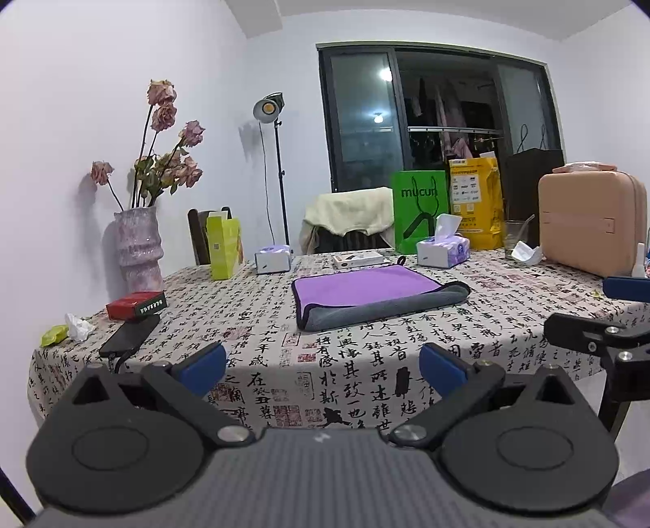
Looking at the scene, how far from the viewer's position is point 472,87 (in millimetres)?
3122

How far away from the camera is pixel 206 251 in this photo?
124.6 centimetres

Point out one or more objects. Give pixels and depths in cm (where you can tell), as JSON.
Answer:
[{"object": "grey underside", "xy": [369, 311], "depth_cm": 46.0}, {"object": "printed cloth", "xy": [365, 357], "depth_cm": 35.0}, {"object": "yellow-green carton", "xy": [223, 254], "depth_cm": 83.2}, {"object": "red box", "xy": [136, 304], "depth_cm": 53.3}, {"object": "pink case", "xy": [591, 223]}, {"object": "black phone", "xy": [130, 335], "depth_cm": 43.6}]

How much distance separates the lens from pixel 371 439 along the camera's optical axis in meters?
0.057

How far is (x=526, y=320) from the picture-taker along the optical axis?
0.373 m

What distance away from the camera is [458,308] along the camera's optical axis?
464 millimetres

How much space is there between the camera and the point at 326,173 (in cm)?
230.7

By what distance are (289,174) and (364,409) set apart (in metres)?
2.156

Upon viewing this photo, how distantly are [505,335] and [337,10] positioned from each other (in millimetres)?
2909

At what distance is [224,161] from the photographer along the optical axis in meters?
1.644

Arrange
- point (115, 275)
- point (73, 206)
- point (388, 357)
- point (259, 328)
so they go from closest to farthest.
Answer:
point (388, 357) → point (259, 328) → point (73, 206) → point (115, 275)

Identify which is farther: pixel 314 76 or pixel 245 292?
pixel 314 76

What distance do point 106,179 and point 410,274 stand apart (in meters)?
0.798

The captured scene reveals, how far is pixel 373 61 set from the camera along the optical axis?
217.2 centimetres

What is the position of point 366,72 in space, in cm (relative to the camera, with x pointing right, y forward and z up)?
(37.1, 221.0, 171.1)

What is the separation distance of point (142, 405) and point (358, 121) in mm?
2625

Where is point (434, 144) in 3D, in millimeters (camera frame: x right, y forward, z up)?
(1313, 3215, 1491)

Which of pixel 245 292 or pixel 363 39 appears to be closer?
pixel 245 292
